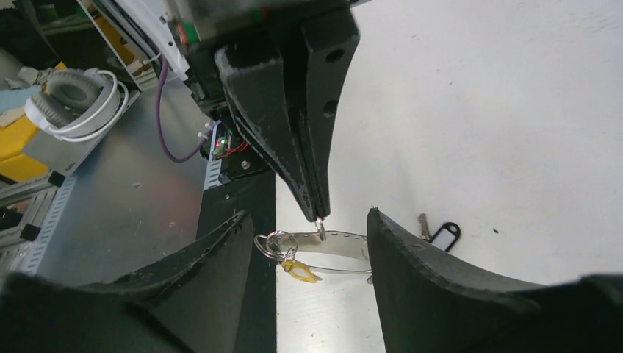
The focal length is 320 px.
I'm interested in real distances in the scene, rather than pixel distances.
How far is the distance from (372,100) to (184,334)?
45.5 cm

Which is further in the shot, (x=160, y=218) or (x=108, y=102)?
(x=108, y=102)

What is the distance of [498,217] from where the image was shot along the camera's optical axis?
0.328m

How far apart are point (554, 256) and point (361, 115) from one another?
28.9 cm

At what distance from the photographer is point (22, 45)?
7.424ft

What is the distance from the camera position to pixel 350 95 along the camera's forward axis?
1.655ft

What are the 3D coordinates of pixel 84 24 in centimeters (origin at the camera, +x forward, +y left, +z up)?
(66.7, 48.4, 32.8)

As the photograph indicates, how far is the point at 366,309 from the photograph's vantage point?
1.067 ft

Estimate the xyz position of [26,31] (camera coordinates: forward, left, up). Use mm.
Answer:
(2238, 2026, 1045)

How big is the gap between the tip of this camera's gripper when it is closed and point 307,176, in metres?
0.031

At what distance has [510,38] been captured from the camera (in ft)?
1.483

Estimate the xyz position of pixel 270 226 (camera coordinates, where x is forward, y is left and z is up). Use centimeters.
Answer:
(42.2, 5.5, -6.3)

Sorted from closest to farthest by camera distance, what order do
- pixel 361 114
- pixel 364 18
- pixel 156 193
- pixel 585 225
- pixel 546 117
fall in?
pixel 585 225, pixel 546 117, pixel 361 114, pixel 156 193, pixel 364 18

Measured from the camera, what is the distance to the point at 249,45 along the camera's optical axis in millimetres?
107

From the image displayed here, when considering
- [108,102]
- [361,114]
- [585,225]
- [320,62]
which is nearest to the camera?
[320,62]

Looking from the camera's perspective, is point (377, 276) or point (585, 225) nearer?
point (377, 276)

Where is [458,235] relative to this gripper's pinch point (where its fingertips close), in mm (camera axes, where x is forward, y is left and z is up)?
(182, -155, -41)

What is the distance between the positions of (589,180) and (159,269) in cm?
39.7

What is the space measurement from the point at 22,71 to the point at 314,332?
309.4 cm

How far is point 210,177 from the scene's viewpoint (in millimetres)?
516

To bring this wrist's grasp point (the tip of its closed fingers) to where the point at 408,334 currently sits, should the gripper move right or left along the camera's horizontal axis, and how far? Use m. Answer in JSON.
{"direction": "right", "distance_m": 0.028}

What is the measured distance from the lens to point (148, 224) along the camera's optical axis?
0.509m

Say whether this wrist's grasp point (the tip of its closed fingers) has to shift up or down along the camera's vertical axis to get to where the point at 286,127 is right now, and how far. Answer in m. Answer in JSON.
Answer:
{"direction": "up", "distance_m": 0.041}

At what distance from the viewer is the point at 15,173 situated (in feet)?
6.694

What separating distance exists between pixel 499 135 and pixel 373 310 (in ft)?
0.828

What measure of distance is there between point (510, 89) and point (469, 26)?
0.501 feet

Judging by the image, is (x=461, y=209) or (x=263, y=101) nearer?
(x=263, y=101)
